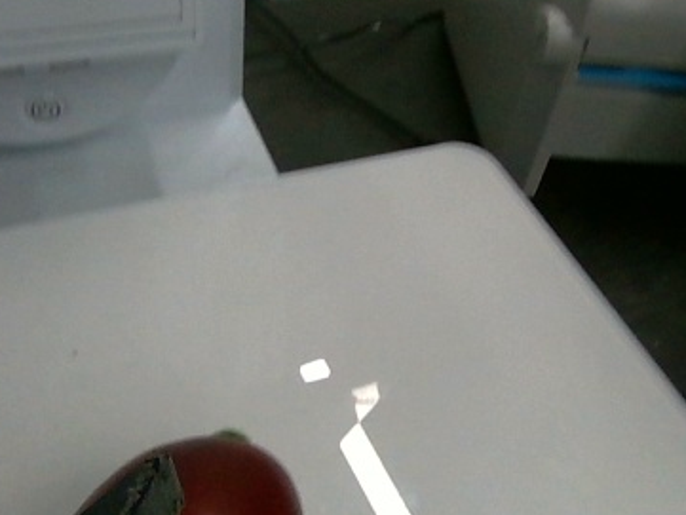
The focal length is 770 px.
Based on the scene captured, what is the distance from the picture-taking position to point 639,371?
292 millimetres

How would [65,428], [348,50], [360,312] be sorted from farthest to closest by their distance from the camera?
1. [348,50]
2. [360,312]
3. [65,428]

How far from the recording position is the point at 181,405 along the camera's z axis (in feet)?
0.846

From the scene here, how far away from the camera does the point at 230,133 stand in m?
0.379

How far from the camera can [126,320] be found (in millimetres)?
278

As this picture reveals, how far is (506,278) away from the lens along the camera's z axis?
316mm

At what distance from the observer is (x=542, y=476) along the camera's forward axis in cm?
25.7

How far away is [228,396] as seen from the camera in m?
0.263

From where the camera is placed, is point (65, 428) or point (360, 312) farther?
point (360, 312)

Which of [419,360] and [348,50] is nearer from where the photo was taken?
[419,360]

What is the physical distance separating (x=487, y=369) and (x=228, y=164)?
0.497 ft

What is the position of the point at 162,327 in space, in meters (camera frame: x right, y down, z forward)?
(-0.064, 0.025, 0.278)

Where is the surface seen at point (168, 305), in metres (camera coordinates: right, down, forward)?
(-0.063, 0.018, 0.285)

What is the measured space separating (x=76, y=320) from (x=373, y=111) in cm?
25.7

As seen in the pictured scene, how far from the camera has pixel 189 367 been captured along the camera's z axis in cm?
26.8

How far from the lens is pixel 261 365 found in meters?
0.273

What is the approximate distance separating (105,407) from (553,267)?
0.187 m

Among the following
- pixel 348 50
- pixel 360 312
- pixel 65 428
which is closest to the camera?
pixel 65 428

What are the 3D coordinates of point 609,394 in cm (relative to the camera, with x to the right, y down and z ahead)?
(10.2, 5.3, 28.4)

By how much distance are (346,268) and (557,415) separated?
101 mm

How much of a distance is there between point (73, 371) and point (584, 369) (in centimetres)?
18.6

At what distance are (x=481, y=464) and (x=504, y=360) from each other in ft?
0.154

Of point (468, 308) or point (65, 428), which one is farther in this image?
point (468, 308)
